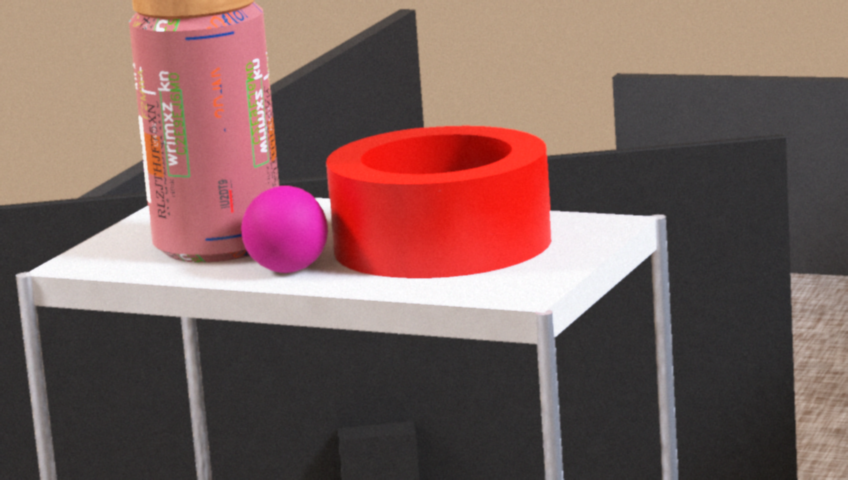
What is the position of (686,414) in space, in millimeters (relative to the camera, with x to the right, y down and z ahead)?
(192, 128, 1989)

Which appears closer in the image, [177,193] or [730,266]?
[177,193]

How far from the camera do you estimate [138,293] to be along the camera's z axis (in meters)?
1.348

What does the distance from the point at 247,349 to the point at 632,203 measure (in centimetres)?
29.5

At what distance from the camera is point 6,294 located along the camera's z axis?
1921 millimetres

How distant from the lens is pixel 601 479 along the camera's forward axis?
6.554 ft

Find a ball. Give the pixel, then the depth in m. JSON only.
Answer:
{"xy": [284, 229], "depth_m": 1.321}

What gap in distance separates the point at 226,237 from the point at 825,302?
5.841 feet

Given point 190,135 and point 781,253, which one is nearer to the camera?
point 190,135

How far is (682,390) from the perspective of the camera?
1983 mm

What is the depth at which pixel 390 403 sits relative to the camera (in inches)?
77.46

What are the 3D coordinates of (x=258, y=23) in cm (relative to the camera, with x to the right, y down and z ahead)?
(-8.2, -10.8, 135.3)

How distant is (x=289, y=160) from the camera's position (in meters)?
2.939

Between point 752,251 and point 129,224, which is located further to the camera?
point 752,251

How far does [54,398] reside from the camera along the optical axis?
6.382 ft

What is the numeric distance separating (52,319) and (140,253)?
0.548m

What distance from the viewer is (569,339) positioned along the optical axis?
6.447 feet

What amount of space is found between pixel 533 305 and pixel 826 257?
1.921m
